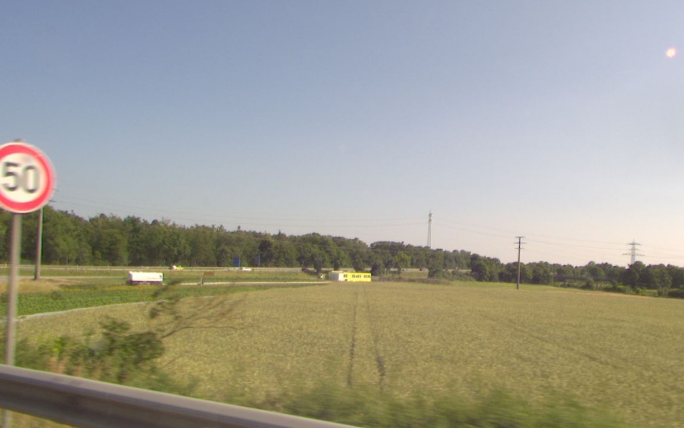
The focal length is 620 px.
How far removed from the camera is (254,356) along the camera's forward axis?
91.7 ft

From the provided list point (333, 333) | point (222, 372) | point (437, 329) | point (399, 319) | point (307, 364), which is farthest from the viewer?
point (399, 319)

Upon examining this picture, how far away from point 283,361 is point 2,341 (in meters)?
16.0

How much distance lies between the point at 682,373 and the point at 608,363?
3.81 m

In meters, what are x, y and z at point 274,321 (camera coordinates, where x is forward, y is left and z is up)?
(43.40, 4.53, -7.13)

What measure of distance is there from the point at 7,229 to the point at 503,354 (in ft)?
74.2

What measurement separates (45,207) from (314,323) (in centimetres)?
3766

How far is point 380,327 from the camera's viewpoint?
4368 centimetres

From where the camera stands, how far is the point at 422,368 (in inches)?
1036

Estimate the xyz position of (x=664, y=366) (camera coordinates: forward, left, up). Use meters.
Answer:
(27.58, -15.24, -6.90)

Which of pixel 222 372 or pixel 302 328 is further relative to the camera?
pixel 302 328

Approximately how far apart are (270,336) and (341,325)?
9.31m

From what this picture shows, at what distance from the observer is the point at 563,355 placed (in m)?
30.6

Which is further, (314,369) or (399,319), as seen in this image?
(399,319)

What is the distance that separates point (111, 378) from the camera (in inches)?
367

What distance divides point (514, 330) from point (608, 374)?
18.7 metres

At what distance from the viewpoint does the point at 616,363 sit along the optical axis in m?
28.5

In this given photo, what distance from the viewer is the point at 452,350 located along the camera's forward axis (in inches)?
1227

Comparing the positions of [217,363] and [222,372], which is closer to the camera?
[222,372]

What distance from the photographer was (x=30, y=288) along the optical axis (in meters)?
68.1

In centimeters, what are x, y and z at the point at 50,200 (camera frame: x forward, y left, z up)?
(621, 270, 12)

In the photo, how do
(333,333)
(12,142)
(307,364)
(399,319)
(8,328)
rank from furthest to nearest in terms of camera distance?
(399,319), (333,333), (307,364), (8,328), (12,142)

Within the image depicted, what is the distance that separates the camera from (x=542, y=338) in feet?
131
